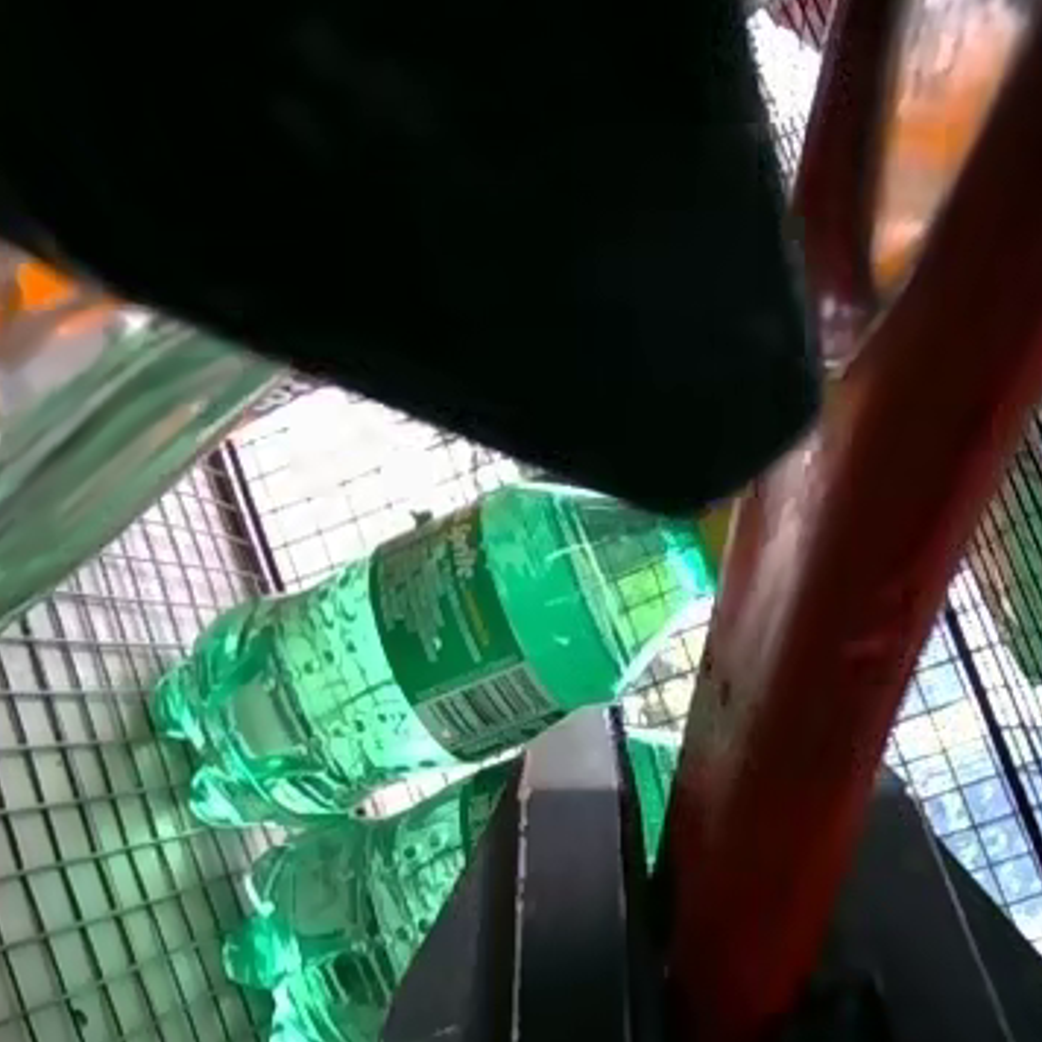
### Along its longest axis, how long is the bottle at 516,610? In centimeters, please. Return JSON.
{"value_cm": 13.5}

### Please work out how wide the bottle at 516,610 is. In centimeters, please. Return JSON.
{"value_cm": 5.6}

